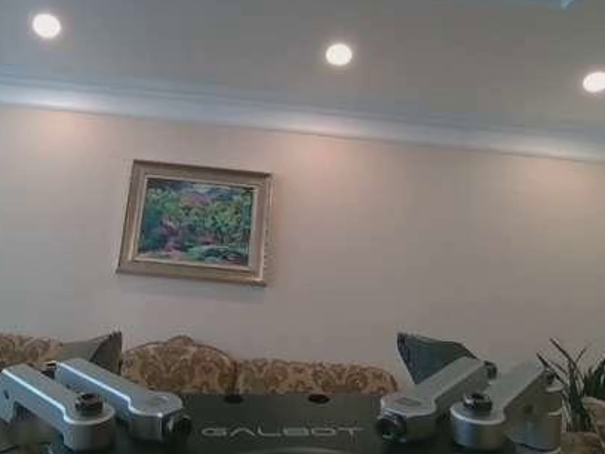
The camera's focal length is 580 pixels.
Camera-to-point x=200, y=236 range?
10.3 ft
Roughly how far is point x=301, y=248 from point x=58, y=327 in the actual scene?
4.4 ft
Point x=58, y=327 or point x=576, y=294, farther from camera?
point x=576, y=294
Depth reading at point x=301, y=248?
10.6 ft
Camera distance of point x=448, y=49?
10.1 ft
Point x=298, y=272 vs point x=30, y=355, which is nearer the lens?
point x=30, y=355
